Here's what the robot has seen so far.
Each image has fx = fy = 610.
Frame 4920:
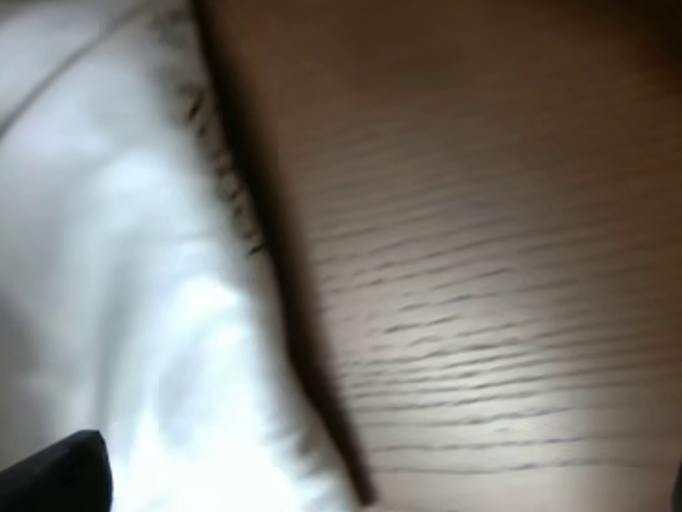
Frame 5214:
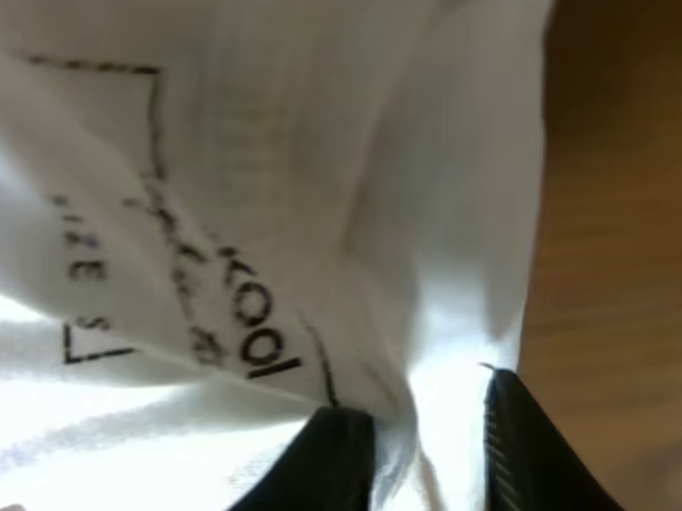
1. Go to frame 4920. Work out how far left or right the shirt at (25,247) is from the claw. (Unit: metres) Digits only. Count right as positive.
-0.110
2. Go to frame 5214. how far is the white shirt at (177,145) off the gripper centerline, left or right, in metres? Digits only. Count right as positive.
-0.044
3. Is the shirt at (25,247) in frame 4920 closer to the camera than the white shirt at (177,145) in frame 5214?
no
